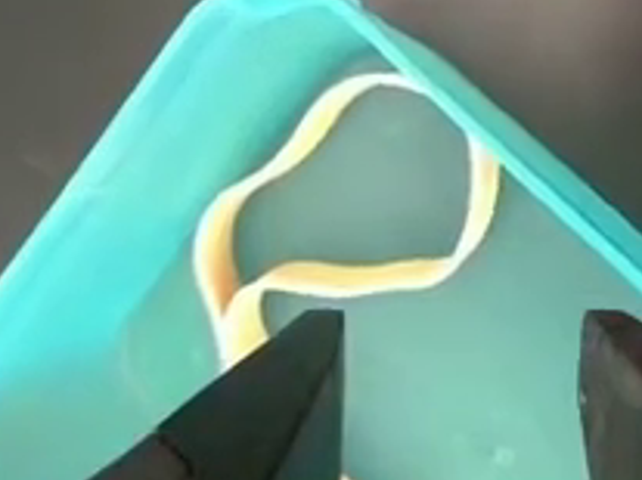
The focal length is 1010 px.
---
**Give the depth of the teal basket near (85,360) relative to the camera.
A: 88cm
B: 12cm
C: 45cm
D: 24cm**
D

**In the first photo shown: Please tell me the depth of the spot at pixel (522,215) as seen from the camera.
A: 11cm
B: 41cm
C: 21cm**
C

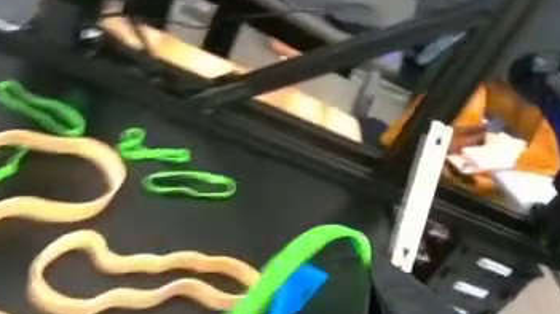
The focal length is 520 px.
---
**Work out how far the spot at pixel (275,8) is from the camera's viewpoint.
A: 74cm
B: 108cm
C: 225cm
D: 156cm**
A

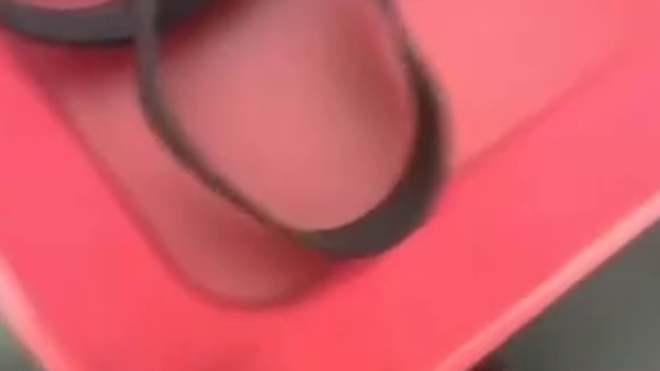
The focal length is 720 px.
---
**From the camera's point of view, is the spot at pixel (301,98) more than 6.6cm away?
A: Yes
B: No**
A

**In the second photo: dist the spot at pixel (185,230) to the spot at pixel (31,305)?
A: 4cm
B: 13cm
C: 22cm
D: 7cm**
B

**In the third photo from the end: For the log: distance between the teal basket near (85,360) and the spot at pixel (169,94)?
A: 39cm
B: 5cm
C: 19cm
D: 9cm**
D

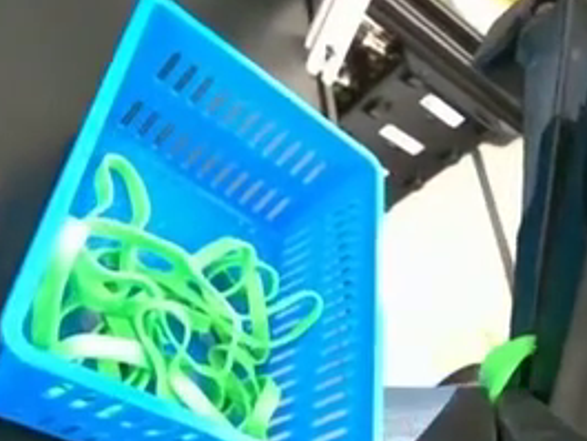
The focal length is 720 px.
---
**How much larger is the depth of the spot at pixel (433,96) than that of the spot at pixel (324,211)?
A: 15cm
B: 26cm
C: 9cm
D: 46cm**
B

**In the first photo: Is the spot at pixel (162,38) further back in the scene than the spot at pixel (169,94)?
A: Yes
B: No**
A

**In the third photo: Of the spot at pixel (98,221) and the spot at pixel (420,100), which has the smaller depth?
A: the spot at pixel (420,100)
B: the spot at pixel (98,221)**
B

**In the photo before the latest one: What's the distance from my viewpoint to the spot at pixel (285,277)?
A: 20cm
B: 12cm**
B

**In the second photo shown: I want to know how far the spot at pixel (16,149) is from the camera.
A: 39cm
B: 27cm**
A

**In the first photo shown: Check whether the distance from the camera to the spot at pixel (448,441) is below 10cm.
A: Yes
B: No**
B

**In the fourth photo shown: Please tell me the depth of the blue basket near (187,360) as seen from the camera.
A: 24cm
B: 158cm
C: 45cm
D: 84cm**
A

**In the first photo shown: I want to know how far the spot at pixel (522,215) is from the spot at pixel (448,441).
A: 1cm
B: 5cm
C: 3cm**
B

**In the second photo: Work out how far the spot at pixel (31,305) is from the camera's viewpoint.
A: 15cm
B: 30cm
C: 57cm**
B

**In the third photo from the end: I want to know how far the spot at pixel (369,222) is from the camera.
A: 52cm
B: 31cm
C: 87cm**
A

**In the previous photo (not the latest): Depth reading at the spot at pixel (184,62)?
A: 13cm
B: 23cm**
A

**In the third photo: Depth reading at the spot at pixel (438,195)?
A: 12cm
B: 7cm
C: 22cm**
A

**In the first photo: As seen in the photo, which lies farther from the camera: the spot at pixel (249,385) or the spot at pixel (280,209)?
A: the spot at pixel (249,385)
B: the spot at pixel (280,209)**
B

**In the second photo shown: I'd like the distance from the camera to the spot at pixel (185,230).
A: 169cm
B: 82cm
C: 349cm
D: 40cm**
D

